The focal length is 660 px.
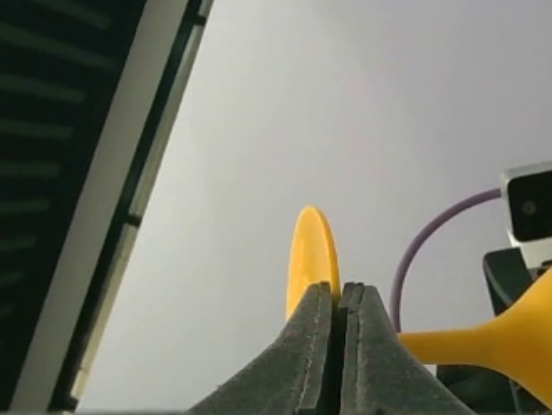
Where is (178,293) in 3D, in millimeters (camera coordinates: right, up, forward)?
(-122, -110, 870)

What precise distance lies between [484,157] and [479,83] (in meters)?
0.09

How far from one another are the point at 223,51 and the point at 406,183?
0.909 ft

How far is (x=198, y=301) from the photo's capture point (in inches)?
33.97

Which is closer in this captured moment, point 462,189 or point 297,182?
point 462,189

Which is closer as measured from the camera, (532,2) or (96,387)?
(532,2)

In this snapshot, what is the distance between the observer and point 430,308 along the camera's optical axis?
772 mm

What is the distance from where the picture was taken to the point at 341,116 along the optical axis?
0.79m

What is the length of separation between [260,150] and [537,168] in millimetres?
476

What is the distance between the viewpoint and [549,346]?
0.525 ft

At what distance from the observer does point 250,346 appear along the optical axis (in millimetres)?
845

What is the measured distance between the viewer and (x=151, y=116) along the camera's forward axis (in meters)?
2.79

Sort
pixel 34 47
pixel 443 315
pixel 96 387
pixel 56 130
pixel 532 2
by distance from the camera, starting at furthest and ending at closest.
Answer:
pixel 56 130, pixel 34 47, pixel 96 387, pixel 443 315, pixel 532 2

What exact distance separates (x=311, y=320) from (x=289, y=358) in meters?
0.02

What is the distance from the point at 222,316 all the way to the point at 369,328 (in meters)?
0.76

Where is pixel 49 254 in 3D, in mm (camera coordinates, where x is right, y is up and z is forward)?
(-950, -201, 2961)

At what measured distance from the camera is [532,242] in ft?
1.25

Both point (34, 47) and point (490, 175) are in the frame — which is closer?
point (490, 175)

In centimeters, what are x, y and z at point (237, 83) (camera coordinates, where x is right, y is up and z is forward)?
(-4.5, 15.2, 82.3)

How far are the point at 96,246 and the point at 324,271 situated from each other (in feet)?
9.43

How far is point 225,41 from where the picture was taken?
824mm

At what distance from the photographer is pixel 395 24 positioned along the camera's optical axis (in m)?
0.76

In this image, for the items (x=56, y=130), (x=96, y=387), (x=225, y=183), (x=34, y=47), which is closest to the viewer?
(x=225, y=183)
